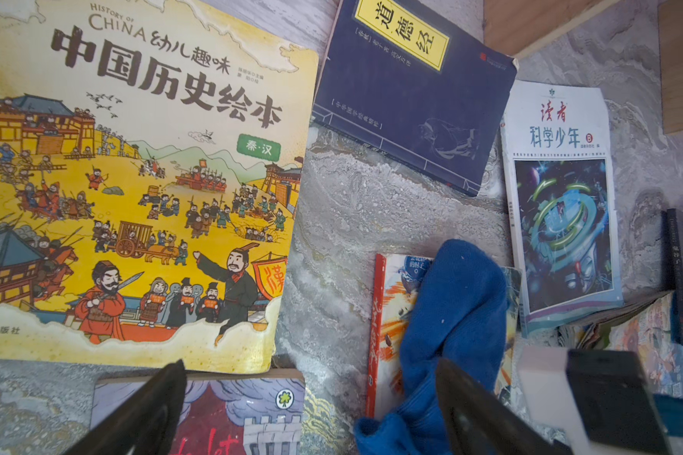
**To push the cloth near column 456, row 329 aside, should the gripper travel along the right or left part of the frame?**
right

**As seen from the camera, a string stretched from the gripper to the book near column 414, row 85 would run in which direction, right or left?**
right

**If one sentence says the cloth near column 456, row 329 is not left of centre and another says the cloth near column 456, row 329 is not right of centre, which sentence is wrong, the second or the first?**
the second

